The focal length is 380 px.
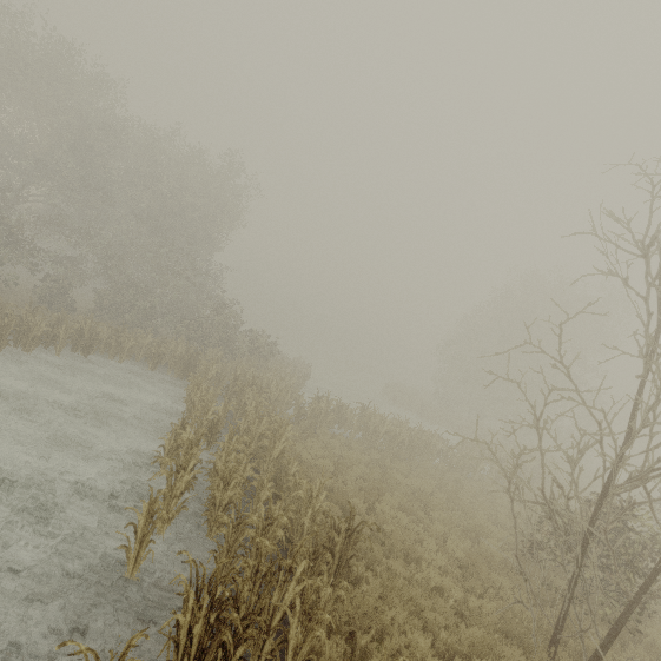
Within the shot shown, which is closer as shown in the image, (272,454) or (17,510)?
(17,510)

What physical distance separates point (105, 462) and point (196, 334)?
17.1 m

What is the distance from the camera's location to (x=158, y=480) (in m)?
9.47

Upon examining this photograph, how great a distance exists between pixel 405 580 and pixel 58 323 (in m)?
18.8

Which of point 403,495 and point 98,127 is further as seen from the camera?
point 98,127

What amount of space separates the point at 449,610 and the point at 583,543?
9.67 ft

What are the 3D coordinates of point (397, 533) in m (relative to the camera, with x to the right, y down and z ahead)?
(1.67, 5.08, 9.51)

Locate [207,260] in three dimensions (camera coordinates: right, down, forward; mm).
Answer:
(-10028, -5642, 30444)

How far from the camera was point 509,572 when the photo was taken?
382 inches

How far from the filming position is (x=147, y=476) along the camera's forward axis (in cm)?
947

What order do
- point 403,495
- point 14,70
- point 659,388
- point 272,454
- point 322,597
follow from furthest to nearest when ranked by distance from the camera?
point 14,70
point 403,495
point 272,454
point 659,388
point 322,597

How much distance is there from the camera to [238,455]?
9.28 m

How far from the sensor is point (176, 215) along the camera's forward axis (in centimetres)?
2517

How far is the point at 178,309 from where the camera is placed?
2984cm

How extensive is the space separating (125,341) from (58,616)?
1575 cm

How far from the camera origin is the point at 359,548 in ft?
28.9

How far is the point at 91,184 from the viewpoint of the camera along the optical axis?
23240mm

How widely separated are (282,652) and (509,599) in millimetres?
5493

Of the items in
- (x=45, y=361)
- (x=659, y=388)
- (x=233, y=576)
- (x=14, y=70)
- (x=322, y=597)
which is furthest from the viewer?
(x=14, y=70)

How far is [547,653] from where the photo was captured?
7075mm

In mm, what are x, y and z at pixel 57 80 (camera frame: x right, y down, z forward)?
(-17041, -15529, 22940)

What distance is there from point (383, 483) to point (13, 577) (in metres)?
10.5

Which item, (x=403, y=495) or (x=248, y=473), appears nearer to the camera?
(x=248, y=473)
